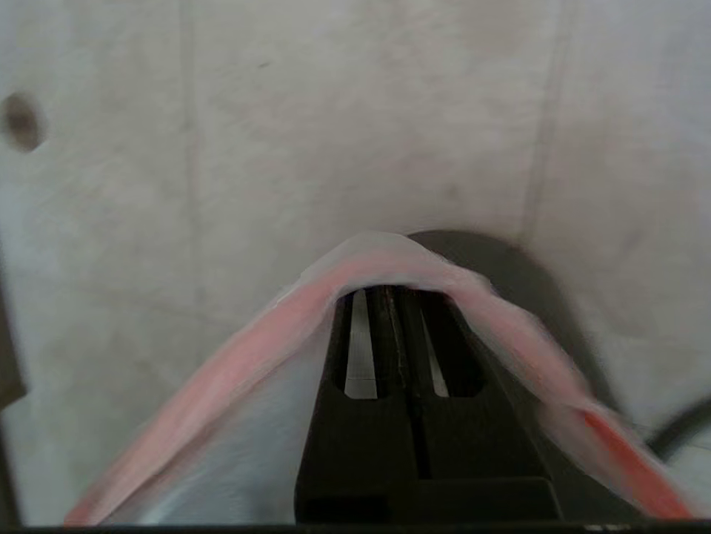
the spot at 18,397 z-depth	647 millimetres.
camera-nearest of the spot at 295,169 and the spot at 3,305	The spot at 295,169.
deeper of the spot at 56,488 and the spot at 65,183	The spot at 56,488.
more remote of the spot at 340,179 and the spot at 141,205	The spot at 141,205.
